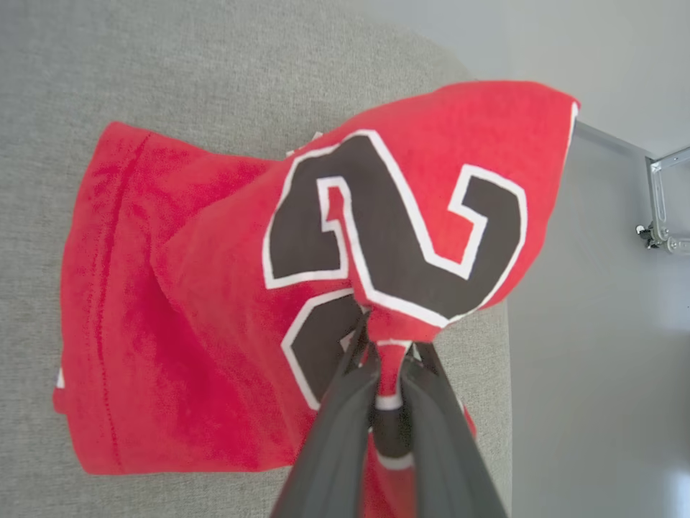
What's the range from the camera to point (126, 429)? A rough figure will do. 173 millimetres
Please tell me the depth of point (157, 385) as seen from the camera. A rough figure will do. 178 millimetres
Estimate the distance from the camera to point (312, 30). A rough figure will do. 243 millimetres
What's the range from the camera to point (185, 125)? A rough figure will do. 206 millimetres
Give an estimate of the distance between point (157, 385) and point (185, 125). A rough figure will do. 137 millimetres
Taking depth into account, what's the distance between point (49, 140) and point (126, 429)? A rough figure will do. 145 millimetres
